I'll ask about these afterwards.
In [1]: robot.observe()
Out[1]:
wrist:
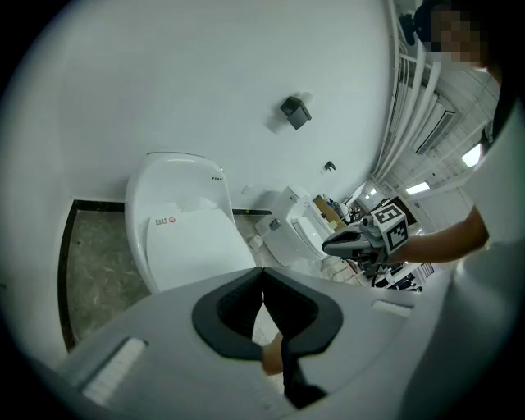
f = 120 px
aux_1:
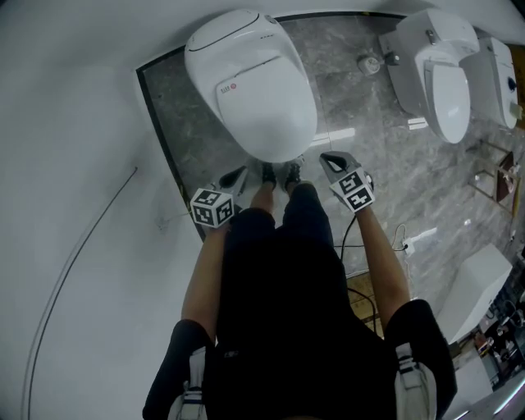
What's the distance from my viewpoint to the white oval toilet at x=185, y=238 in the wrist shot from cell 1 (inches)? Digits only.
14.2

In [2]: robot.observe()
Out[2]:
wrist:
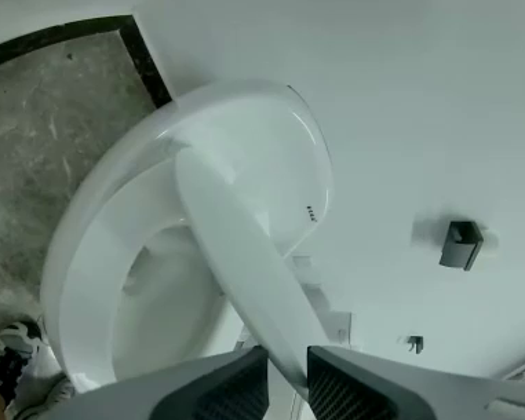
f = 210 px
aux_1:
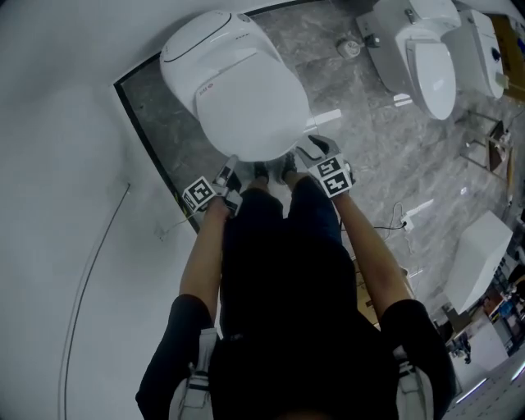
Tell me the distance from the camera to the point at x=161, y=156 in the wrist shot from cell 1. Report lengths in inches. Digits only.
11.9

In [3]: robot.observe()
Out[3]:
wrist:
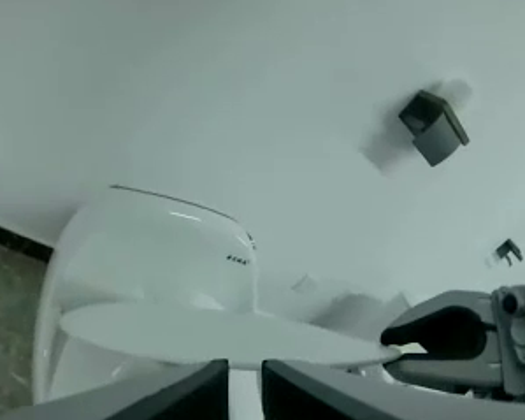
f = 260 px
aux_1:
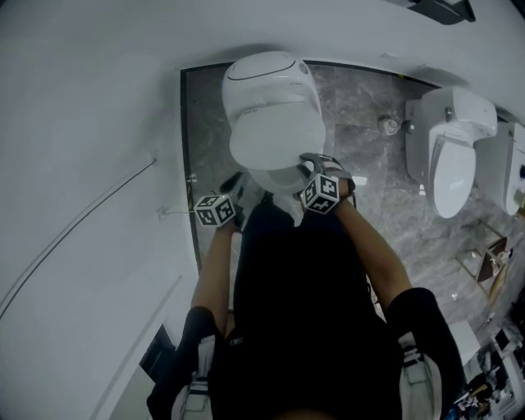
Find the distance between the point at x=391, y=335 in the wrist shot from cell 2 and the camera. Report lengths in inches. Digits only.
48.1

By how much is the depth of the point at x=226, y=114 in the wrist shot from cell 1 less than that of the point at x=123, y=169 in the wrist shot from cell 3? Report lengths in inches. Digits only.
4.8

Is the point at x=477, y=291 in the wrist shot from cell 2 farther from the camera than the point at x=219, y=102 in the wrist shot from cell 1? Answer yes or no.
yes

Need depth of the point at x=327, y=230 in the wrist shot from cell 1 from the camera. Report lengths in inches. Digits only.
64.9

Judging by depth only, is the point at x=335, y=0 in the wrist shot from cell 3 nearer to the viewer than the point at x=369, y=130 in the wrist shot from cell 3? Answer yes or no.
yes

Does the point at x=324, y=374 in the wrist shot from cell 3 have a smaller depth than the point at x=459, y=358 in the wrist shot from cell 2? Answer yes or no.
yes

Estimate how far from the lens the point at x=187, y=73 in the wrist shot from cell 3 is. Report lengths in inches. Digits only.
22.1

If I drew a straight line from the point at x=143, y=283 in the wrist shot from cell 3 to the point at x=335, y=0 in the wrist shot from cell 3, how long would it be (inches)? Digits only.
28.9

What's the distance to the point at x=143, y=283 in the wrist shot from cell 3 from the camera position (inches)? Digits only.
18.2

